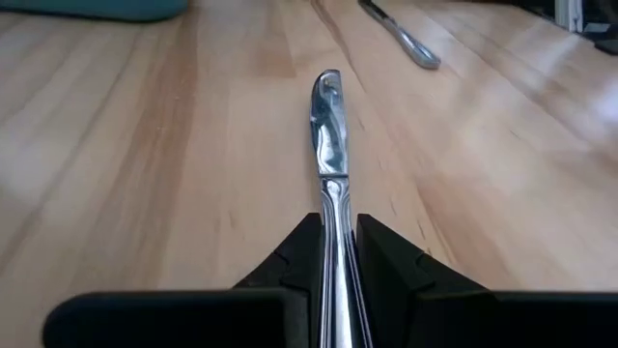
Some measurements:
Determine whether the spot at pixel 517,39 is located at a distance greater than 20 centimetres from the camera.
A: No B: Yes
B
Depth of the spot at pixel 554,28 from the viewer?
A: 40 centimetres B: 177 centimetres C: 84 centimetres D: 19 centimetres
A
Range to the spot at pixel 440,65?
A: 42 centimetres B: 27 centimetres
B
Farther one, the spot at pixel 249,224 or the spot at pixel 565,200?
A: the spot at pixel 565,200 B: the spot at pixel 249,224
A
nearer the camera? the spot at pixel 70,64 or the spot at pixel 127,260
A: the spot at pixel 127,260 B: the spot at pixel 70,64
A
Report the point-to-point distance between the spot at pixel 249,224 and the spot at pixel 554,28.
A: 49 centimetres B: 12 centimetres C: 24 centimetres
A
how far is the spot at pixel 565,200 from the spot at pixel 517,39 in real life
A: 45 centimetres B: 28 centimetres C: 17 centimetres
B
